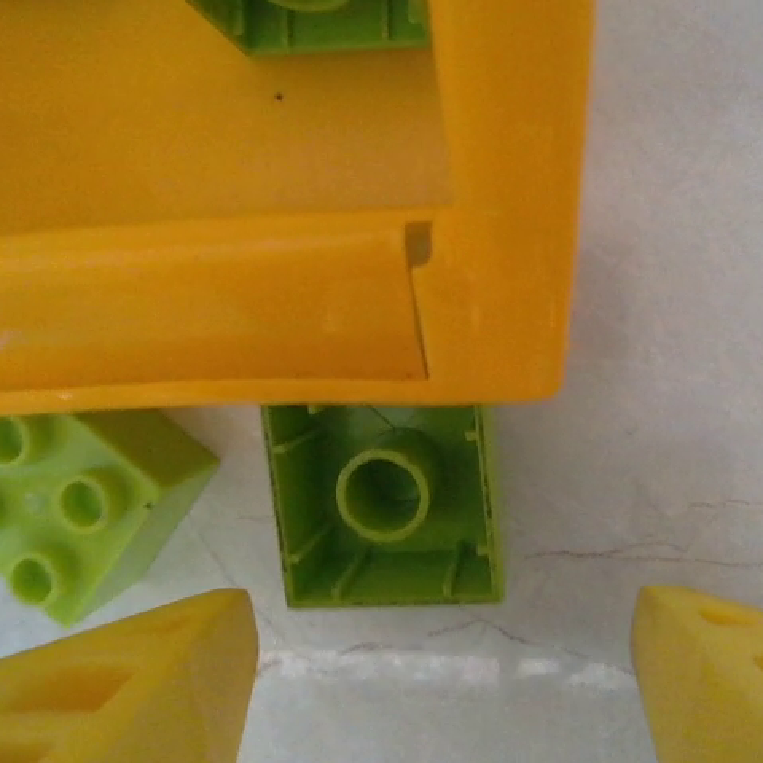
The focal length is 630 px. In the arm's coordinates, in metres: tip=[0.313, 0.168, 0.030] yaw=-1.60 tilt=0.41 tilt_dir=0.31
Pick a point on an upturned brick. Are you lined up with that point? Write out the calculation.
Upturned brick: at (387, 504)
Where the gripper would land: (442, 620)
Gap right in the image: about -0.009 m
Gap up in the image: about 0.016 m
Image right, in the arm's axes = (cos(yaw), sin(yaw)) = (cos(-1.60), sin(-1.60)) = (-0.029, -1.000)
Image up, in the arm's axes = (-sin(yaw), cos(yaw)) = (1.000, -0.029)
Move = gap right * image right + gap up * image up = -0.009 * (-0.029, -1.000) + 0.016 * (1.000, -0.029) = (0.016, 0.009) m
Goal = tip + move = (0.313, 0.168) + (0.016, 0.009) = (0.329, 0.177) m
Length of the move = sqrt(0.016^2 + 0.009^2) = 0.018 m
Lined up (within 0.02 m)? 0.018 < 0.02, so yes
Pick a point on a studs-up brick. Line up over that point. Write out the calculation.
Studs-up brick: at (66, 510)
Where the gripper would land: (442, 620)
Gap right in the image: about -0.058 m
Gap up in the image: about 0.016 m
Image right, in the arm's axes = (cos(yaw), sin(yaw)) = (cos(-1.60), sin(-1.60)) = (-0.029, -1.000)
Image up, in the arm's axes = (-sin(yaw), cos(yaw)) = (1.000, -0.029)
Move = gap right * image right + gap up * image up = -0.058 * (-0.029, -1.000) + 0.016 * (1.000, -0.029) = (0.018, 0.058) m
Goal = tip + move = (0.313, 0.168) + (0.018, 0.058) = (0.331, 0.226) m
Length of the move = sqrt(0.018^2 + 0.058^2) = 0.061 m
Already lined up (within 0.02 m)? 0.061 >= 0.02, so no
